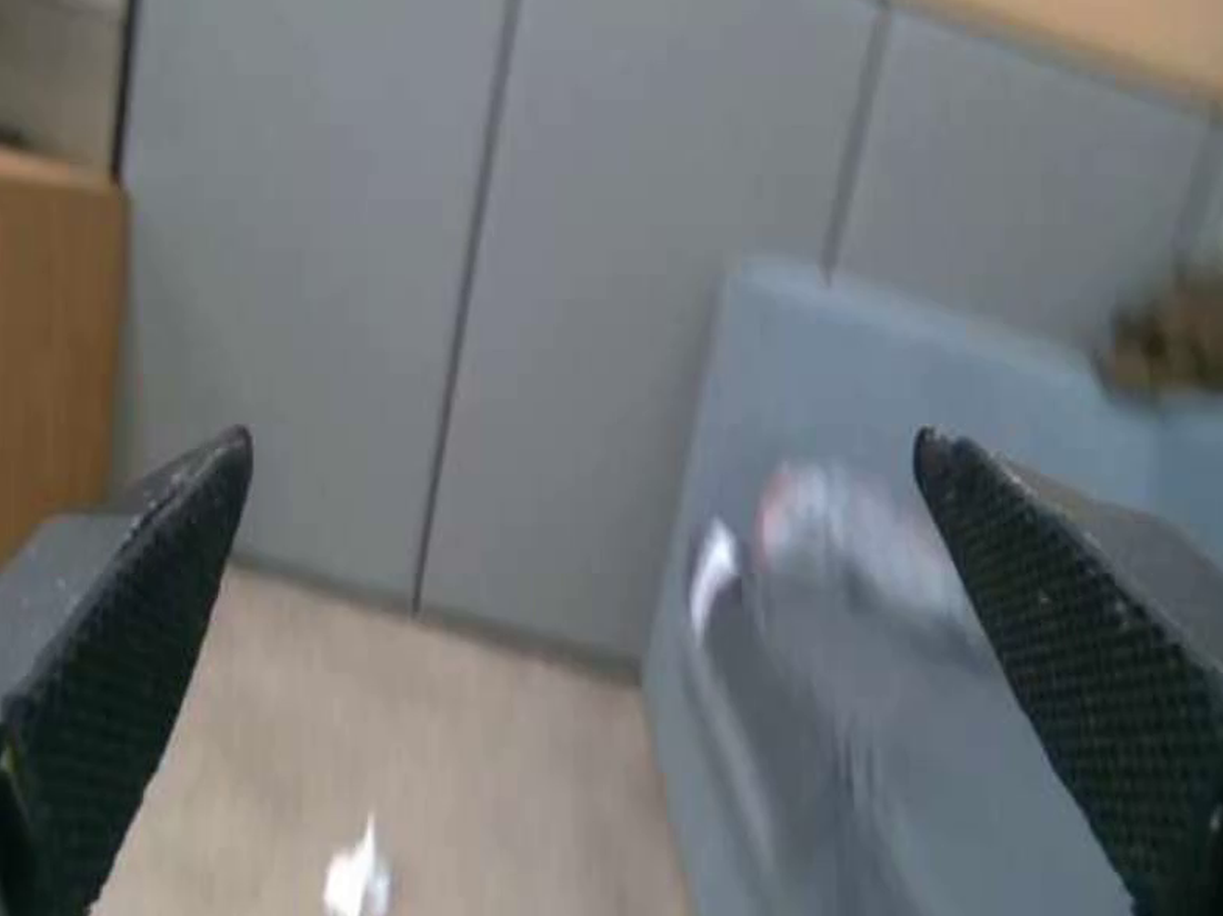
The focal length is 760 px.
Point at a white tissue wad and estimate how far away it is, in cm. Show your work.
Position in the image: (355, 880)
Edges: (326, 873), (391, 873)
Size in the image = 391 - 326 = 65 px
Actual size: about 7.1 cm
Depth = focal length * actual size / size in the image = 760 * 7.1 / 65 = 83.0 cm
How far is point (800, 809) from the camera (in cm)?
65.4
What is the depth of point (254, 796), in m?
0.871
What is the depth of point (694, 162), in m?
1.257
